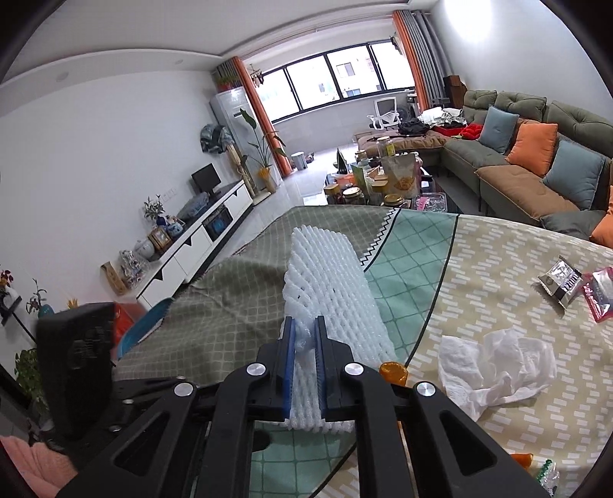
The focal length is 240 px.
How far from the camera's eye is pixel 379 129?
3.155 metres

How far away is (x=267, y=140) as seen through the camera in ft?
10.104

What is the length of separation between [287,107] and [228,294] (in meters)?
4.854

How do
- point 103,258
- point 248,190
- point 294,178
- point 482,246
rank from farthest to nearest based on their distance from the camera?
point 294,178, point 248,190, point 103,258, point 482,246

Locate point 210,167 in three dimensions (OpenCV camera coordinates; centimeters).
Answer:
(-111.0, -115.7, 252.0)

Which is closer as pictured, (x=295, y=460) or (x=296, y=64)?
(x=295, y=460)

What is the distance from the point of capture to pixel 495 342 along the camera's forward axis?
12.8 cm

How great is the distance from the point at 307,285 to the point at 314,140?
4654 mm

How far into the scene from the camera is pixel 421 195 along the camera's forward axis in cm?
94.1

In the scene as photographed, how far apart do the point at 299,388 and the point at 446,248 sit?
210mm

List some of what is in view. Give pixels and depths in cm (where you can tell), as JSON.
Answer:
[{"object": "crumpled white tissue", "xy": [498, 364]}, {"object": "cluttered coffee table", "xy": [379, 183], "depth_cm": 86.4}, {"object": "cloth-covered table", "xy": [479, 260], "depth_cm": 19.3}, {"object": "blue bin", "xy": [144, 330]}]

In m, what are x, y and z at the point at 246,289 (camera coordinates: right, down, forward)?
(-0.069, 0.031, 0.285)

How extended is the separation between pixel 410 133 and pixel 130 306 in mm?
2907

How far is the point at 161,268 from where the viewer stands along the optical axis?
1.525 m

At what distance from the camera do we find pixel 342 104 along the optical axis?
3.606 meters

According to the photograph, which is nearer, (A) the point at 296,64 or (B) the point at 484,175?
(B) the point at 484,175

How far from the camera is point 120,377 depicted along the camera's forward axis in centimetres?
22.3

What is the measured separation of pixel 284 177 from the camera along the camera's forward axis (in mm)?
3537
